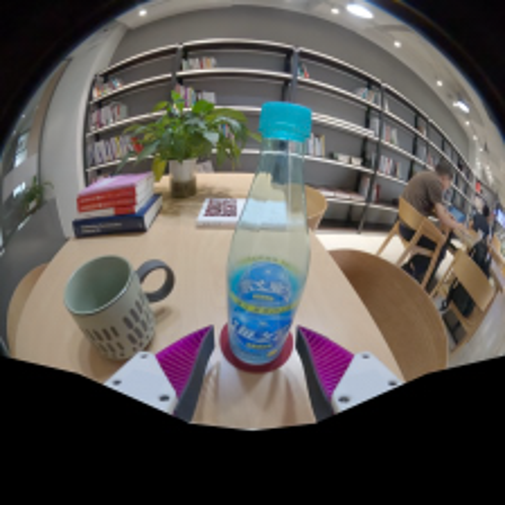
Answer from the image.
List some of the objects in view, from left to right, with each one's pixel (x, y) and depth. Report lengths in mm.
- green ceramic mug: [104, 298]; 200 mm
- book: [116, 208]; 380 mm
- book: [129, 185]; 366 mm
- book: [138, 222]; 398 mm
- green potted plant: [181, 136]; 431 mm
- red round coaster: [224, 337]; 221 mm
- book: [224, 213]; 492 mm
- clear plastic bottle: [269, 255]; 119 mm
- wooden chair: [316, 204]; 827 mm
- book: [328, 192]; 1928 mm

